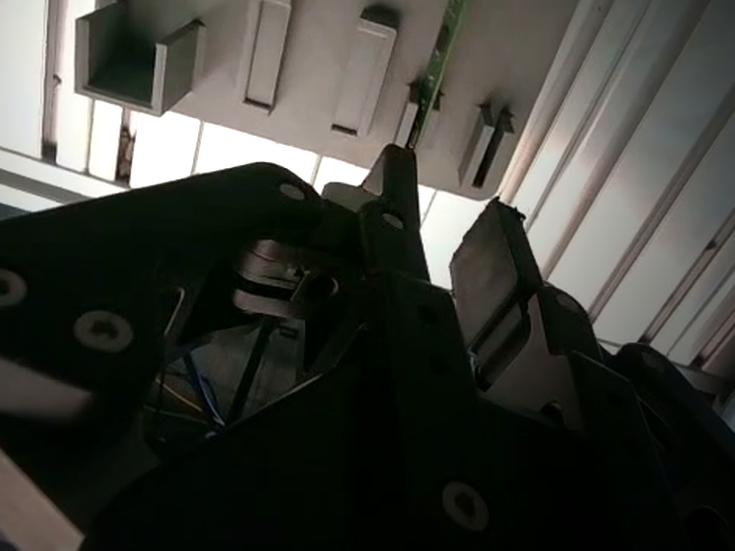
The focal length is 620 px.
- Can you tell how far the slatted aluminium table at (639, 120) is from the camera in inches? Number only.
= 11.5
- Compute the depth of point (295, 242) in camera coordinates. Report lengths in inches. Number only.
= 4.2
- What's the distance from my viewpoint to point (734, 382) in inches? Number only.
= 15.0
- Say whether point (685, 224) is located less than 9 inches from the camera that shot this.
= no
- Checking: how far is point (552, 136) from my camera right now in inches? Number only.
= 11.9
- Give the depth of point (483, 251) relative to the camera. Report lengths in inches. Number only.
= 5.9
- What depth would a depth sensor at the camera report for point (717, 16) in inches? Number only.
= 10.3
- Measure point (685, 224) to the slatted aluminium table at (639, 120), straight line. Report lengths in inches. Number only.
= 2.7
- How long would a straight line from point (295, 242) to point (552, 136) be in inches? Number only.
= 9.1
